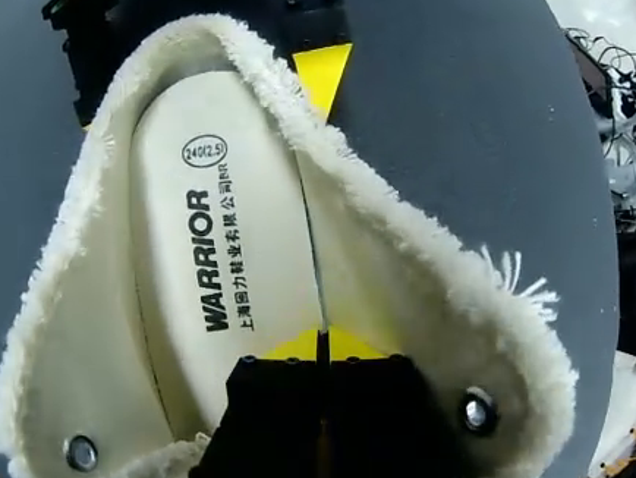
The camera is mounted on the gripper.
the surface at (434, 72) camera depth:
13.1cm
est. distance the surface at (353, 88) to the printed insole at pixel (227, 260):
9.3cm
the printed insole at pixel (227, 260) distance from lens:
10.3cm
closest between the surface at (353, 88) and the surface at (173, 405):
the surface at (173, 405)
distance between the surface at (326, 145) and the surface at (452, 91):
9.0cm
shallower of the surface at (326, 145) and the surface at (548, 175):
the surface at (326, 145)
the surface at (452, 91)/the surface at (204, 71) closer to camera:
the surface at (204, 71)
